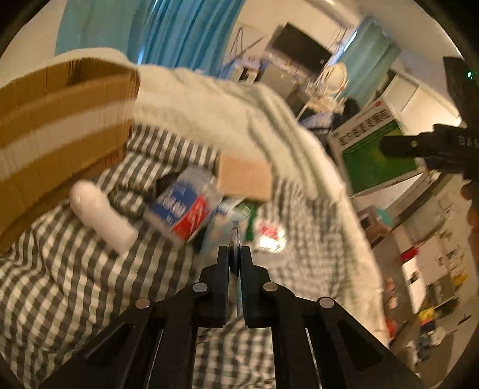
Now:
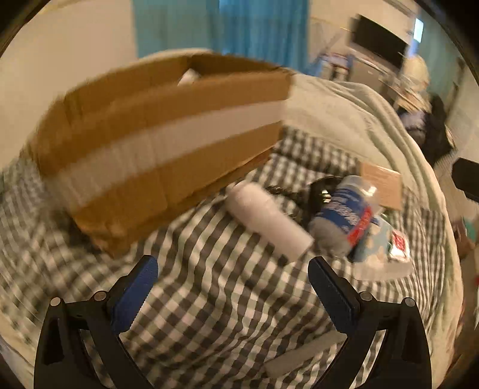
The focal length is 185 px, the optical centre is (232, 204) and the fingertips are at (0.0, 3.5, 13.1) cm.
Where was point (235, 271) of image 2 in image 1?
[76, 264]
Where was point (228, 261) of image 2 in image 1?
[70, 255]
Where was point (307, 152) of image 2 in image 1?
[165, 149]
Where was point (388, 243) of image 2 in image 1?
[245, 233]
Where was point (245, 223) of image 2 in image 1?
[81, 220]
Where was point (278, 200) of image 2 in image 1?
[127, 196]
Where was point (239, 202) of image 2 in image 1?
[74, 201]
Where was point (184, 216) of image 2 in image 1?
[44, 216]
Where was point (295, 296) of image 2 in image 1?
[127, 287]
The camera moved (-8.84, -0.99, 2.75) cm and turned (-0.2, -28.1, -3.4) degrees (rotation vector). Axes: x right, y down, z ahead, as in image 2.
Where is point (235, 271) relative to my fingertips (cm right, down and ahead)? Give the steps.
Same point in image 1: (76, 264)
Lens distortion: too large to triangulate
Depth ≈ 17.2 cm
Right of the camera ≈ 0.3 cm
Down from the camera ≈ 6.5 cm
From the fingertips = (right, down, depth) - fingertips = (0.3, 6.5, 17.2) - (0.0, 3.5, 13.1) = (0.3, 3.0, 4.1) cm
Would the fingertips close on that exact spot? no
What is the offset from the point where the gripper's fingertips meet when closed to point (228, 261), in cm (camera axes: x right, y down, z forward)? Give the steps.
Same point in image 1: (70, 255)
Lens distortion: too large to triangulate
Depth ≈ 17.6 cm
Right of the camera = (x - centre x) * depth / focal length = (228 - 232) * 17.6 / 185 = -0.4 cm
Down from the camera = (y - centre y) * depth / focal length = (261 - 204) * 17.6 / 185 = 5.4 cm
From the fingertips = (right, down, depth) - fingertips = (-0.4, 5.4, 17.6) - (0.0, 3.5, 13.1) = (-0.4, 1.9, 4.5) cm
Would the fingertips close on that exact spot? no
